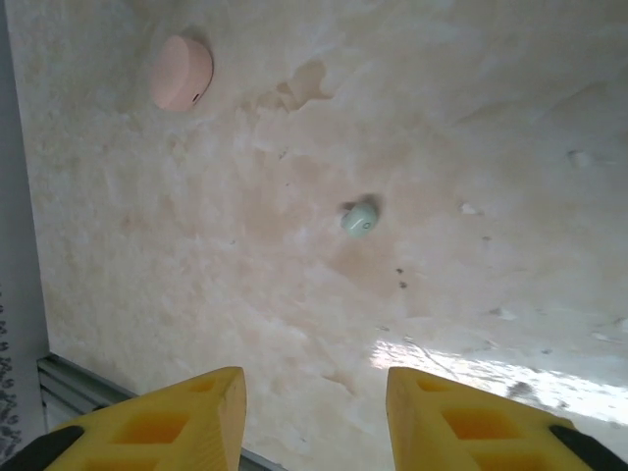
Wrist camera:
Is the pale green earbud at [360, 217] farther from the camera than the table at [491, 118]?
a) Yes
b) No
a
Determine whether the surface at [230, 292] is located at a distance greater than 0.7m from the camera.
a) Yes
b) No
b
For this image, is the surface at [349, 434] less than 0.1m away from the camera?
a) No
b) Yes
a
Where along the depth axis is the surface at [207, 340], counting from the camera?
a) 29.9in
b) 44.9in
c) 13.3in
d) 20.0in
c
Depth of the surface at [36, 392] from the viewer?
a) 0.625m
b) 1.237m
a
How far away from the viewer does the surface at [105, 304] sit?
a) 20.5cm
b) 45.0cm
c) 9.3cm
b
